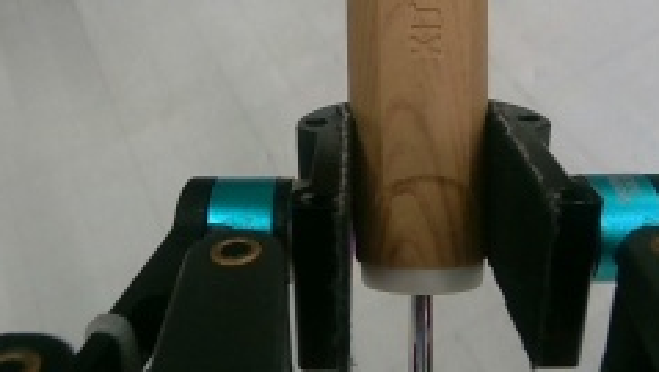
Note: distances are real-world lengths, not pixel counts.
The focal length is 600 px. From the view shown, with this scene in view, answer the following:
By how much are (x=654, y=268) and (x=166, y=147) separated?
21.1cm

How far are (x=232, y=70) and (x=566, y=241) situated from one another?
0.702 feet

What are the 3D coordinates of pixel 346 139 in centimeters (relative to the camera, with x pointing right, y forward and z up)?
(0.3, 8.9, 0.7)

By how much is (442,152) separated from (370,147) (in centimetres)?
1.1

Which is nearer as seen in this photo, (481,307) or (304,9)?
(481,307)

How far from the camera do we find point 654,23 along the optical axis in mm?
255

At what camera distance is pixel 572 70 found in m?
0.246

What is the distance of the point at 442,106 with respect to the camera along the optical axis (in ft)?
0.284

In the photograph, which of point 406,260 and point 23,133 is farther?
point 23,133

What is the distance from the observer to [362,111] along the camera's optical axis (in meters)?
0.092

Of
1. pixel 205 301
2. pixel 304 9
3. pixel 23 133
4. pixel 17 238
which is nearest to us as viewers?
pixel 205 301

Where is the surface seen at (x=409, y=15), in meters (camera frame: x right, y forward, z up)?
(0.011, 0.082, 0.024)

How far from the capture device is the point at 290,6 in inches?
11.12

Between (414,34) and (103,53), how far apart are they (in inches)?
9.12

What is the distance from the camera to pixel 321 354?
0.265 feet

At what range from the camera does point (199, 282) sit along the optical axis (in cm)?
6.4

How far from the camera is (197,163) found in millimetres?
241

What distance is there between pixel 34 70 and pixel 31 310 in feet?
0.388

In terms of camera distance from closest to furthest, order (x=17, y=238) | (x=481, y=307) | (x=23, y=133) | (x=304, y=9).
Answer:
(x=481, y=307)
(x=17, y=238)
(x=23, y=133)
(x=304, y=9)

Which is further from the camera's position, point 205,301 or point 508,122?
point 508,122

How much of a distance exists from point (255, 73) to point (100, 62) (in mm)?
74

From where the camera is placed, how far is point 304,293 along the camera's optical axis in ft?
0.255

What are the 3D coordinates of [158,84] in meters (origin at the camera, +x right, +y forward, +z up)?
(-0.075, 0.265, 0.045)
